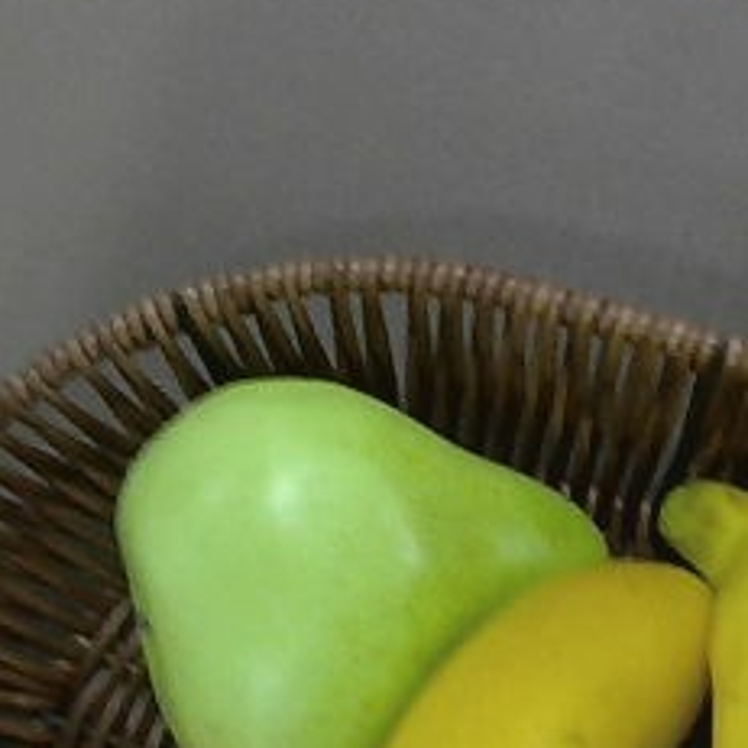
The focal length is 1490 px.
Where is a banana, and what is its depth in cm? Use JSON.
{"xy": [597, 733], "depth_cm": 16.1}
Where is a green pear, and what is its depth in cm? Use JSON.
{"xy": [315, 545], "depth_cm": 21.6}
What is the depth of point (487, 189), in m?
0.296
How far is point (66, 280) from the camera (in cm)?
30.3
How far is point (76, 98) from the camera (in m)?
0.307
